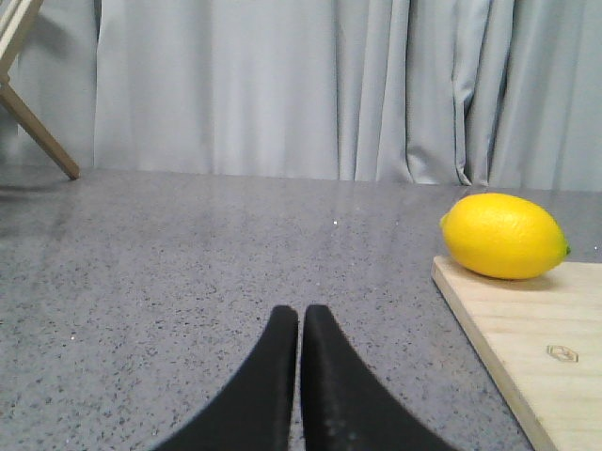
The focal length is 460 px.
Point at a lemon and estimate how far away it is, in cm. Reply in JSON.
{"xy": [500, 235], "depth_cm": 33.7}
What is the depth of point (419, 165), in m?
0.727
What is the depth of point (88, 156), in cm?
71.4
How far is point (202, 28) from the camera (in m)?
0.665
